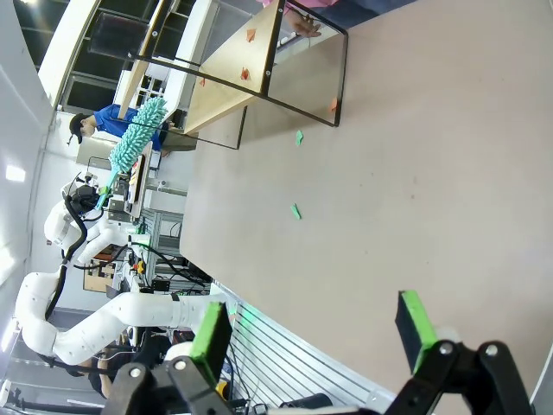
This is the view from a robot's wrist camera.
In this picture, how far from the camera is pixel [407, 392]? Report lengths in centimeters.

7.4 cm

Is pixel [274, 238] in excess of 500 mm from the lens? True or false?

true

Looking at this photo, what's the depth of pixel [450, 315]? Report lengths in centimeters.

31.3 cm

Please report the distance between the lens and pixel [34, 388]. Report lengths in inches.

125.5 in

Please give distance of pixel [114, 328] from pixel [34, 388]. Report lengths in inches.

175.2 in

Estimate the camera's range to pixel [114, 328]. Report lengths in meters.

0.835 m

